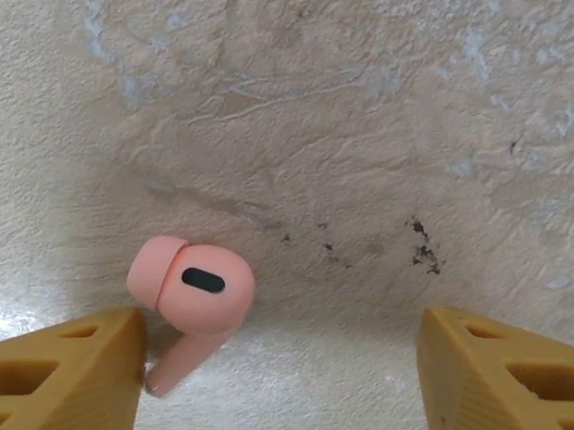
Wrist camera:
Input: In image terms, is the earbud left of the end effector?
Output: Yes
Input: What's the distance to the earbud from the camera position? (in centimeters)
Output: 8cm
